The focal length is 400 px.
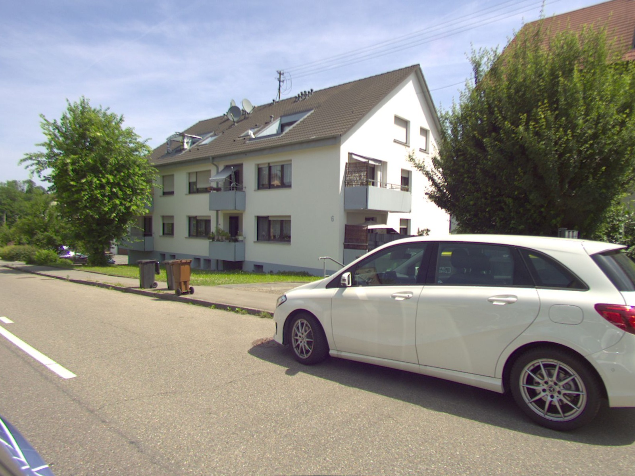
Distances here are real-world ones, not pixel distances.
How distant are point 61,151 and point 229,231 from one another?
11141 mm

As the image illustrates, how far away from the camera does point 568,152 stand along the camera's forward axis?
6921 mm

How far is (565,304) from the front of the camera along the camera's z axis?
121 inches

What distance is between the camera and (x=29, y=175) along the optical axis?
20.8 m

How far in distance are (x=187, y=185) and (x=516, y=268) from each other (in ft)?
79.0

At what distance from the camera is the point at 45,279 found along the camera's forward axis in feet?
63.6

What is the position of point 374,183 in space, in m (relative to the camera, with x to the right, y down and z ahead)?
(2.44, -2.25, 16.90)

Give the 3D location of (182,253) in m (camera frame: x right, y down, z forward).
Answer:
(-8.61, 0.94, 25.28)

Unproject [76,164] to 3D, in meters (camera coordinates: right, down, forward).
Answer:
(-12.96, -3.81, 21.36)

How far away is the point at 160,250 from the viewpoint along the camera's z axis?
27.0 m

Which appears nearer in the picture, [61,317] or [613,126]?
[613,126]

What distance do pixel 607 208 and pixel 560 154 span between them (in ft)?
5.00

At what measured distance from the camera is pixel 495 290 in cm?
350

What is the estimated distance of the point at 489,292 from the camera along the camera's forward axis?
3.47 m

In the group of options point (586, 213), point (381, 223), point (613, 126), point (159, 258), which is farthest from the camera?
point (159, 258)

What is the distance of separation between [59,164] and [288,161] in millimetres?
12653

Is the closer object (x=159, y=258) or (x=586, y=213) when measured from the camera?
(x=586, y=213)

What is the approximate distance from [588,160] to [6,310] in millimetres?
13338

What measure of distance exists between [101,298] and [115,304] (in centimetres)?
187

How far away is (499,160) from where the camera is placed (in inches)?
303

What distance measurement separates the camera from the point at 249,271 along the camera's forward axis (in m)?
21.0

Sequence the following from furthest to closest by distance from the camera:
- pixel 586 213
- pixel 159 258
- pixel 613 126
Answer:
pixel 159 258, pixel 586 213, pixel 613 126

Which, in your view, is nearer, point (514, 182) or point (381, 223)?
point (514, 182)
